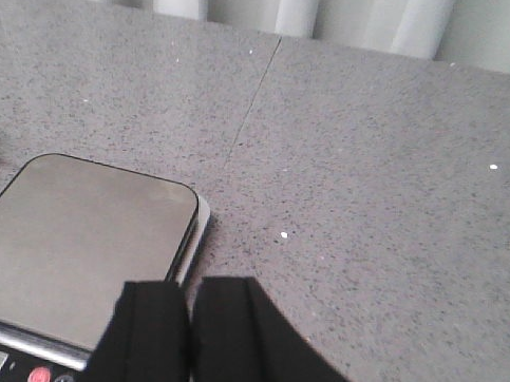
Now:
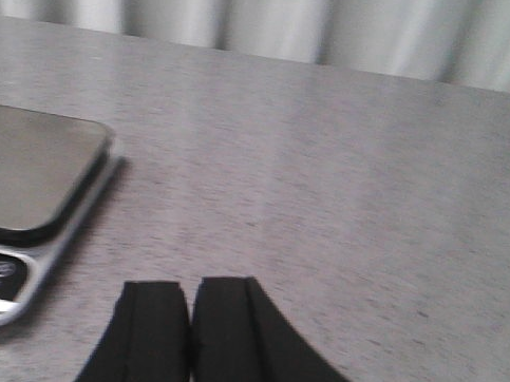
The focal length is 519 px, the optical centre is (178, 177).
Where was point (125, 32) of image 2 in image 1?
[207, 16]
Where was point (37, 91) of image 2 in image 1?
[115, 112]
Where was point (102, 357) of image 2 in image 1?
on the gripper
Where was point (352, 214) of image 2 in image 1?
[478, 306]
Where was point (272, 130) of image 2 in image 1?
[380, 169]
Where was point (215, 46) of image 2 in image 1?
[311, 36]
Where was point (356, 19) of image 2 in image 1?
[487, 9]
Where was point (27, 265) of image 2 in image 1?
out of view
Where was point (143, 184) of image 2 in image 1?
[232, 253]
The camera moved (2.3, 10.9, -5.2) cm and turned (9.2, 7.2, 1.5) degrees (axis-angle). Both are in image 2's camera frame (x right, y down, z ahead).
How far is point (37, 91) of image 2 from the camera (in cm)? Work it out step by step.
In image 1: (115, 112)
Lens distortion: small
Without the rotation = (115, 112) rotated by (-9.2, -7.2, -1.5) degrees = (47, 198)
Parallax in y = 198 - 91 = 107 px
Pixels from centre = 198 - 177 = 21 px
Depth = (focal length × move down - pixels from centre × move ahead) / parallax = (519 × 10.9 - 21 × (-5.2)) / 107 = (5657.1 - (-109.2)) / 107 = 5766.3 / 107 = 53.9 cm
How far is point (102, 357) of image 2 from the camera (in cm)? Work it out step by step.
In image 1: it moves with the camera, so can't triangulate
Depth by eye ≈ 8.5 cm
